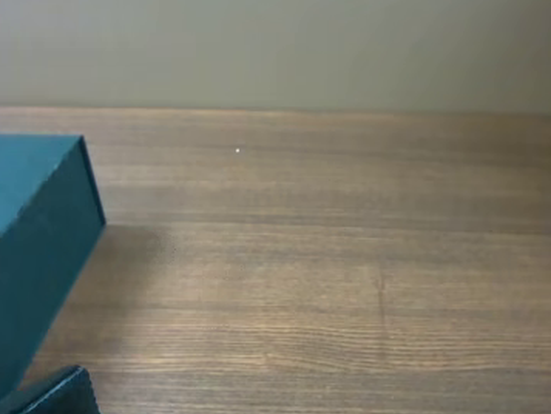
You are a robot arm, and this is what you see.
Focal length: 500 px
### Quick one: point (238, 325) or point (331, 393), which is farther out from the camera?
Point (238, 325).

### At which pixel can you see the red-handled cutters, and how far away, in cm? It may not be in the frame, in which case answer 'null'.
null

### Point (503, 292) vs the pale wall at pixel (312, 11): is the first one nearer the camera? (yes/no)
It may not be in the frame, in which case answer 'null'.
Yes.

